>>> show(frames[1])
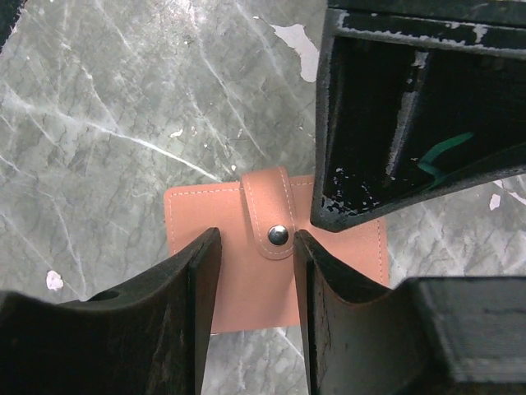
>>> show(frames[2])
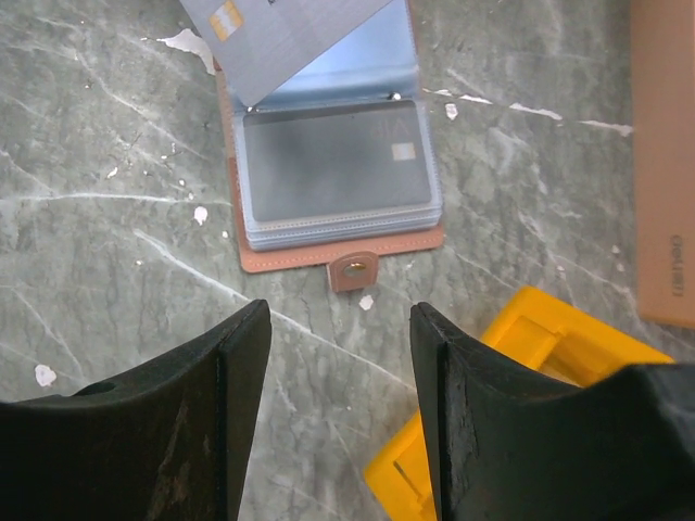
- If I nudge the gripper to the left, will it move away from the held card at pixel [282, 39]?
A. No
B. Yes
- A
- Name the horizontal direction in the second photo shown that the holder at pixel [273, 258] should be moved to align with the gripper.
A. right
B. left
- A
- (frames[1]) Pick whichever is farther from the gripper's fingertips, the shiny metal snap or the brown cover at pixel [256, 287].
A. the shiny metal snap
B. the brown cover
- B
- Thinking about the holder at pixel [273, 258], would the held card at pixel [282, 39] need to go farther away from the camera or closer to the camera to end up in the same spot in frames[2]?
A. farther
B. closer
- A
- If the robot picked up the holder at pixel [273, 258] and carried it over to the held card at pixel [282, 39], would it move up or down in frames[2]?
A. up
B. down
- A
